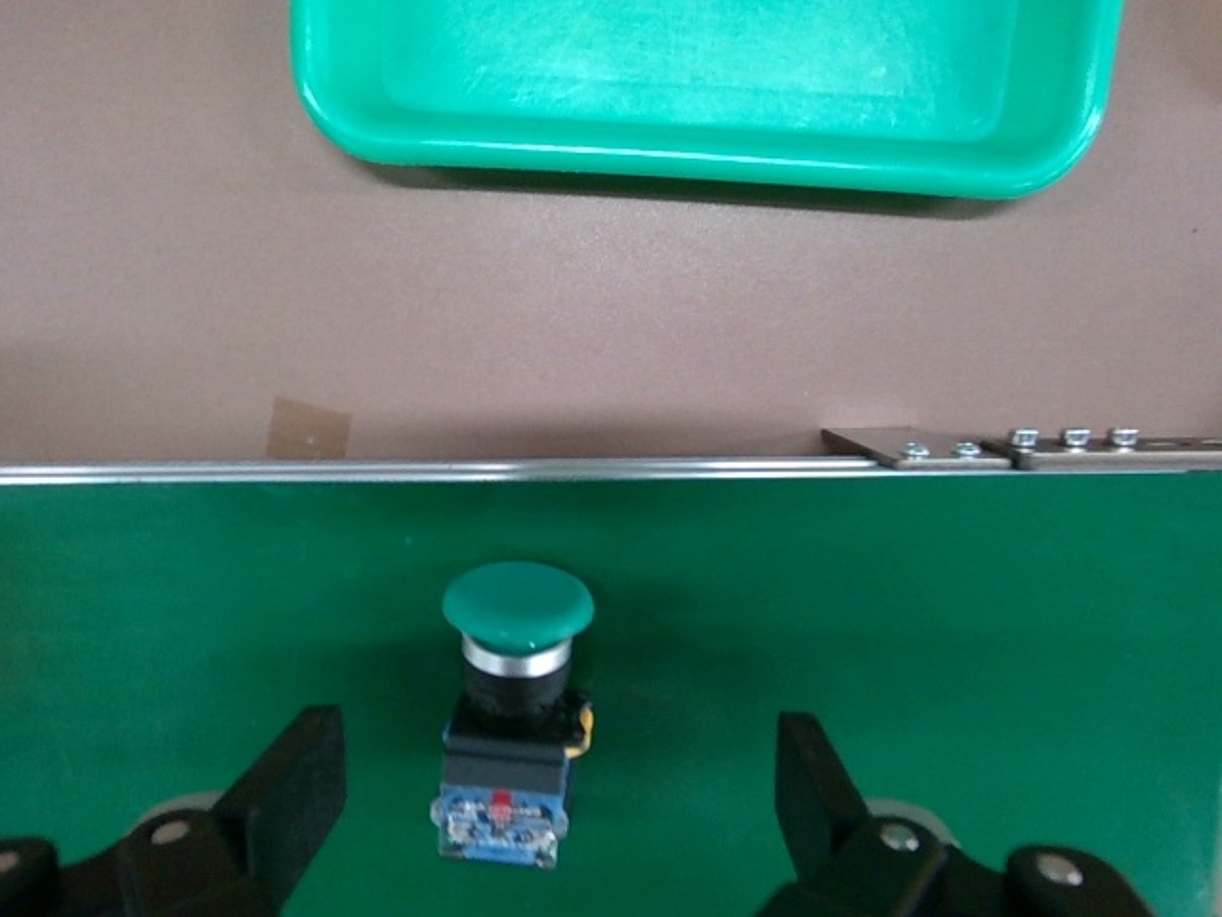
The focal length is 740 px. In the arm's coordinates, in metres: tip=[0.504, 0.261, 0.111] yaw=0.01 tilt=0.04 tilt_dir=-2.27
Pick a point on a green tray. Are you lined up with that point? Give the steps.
Green tray: at (927, 96)
Where the gripper would land: (578, 662)
Offset right in the picture ≈ 0.116 m
Offset up in the picture ≈ 0.167 m
Picture right, in the arm's axes = (cos(yaw), sin(yaw)) = (cos(0.01), sin(0.01)) = (1.000, 0.010)
Picture up, in the arm's axes = (-sin(yaw), cos(yaw)) = (-0.010, 1.000)
Move = offset right × picture right + offset up × picture up = 0.116 × (1.000, 0.010) + 0.167 × (-0.010, 1.000) = (0.114, 0.168) m
Goal = tip + move = (0.504, 0.261) + (0.114, 0.168) = (0.618, 0.429) m
Distance to move = √(0.114² + 0.168²) = 0.203 m
Lined up (within 0.02 m)? 0.203 ≥ 0.02, so no
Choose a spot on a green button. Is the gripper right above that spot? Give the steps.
Green button: at (516, 606)
Where the gripper would land: (578, 662)
Offset right in the picture ≈ -0.016 m
Offset up in the picture ≈ 0.018 m
Picture right, in the arm's axes = (cos(yaw), sin(yaw)) = (cos(0.01), sin(0.01)) = (1.000, 0.010)
Picture up, in the arm's axes = (-sin(yaw), cos(yaw)) = (-0.010, 1.000)
Move = offset right × picture right + offset up × picture up = -0.016 × (1.000, 0.010) + 0.018 × (-0.010, 1.000) = (-0.016, 0.018) m
Goal = tip + move = (0.504, 0.261) + (-0.016, 0.018) = (0.488, 0.279) m
Distance to move = √((-0.016)² + 0.018²) = 0.024 m
Lined up (within 0.02 m)? 0.024 ≥ 0.02, so no
